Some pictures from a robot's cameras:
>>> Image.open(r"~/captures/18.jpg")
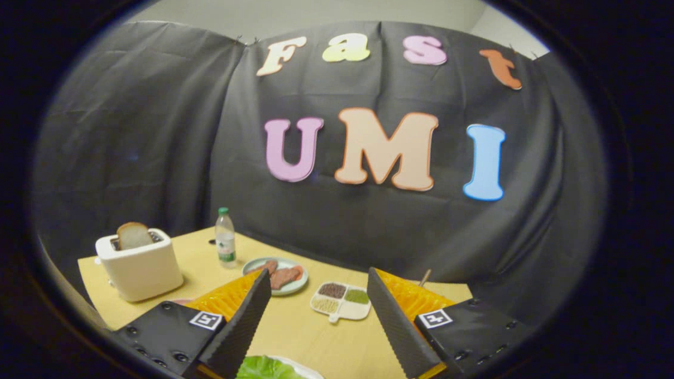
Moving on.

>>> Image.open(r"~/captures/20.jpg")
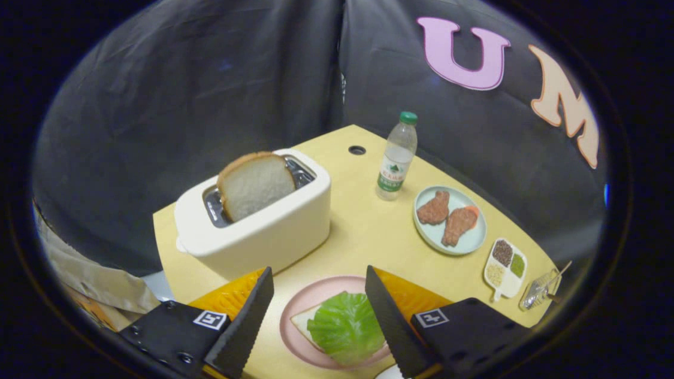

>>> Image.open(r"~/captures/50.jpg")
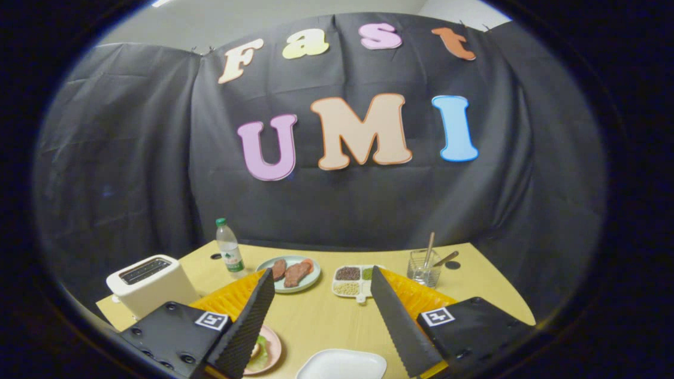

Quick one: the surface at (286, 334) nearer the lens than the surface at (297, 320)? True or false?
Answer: true
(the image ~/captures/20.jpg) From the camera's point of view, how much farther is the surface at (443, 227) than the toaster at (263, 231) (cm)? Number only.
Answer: 19.5
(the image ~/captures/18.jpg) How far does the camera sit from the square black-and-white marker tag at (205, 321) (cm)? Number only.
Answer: 5.0
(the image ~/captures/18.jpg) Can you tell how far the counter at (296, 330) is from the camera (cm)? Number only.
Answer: 33.2
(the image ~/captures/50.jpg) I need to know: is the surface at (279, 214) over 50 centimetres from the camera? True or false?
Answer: true
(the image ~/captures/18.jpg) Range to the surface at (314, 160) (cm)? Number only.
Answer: 70.9
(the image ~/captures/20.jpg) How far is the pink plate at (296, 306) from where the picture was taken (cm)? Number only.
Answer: 25.5
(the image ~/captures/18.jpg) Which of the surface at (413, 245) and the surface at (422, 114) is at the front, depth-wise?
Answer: surface at (422, 114)
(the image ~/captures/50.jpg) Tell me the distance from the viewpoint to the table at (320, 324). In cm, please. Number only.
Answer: 34.0
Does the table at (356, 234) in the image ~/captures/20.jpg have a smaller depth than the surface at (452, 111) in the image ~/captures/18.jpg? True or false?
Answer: true
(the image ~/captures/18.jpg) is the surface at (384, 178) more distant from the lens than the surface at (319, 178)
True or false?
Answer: false
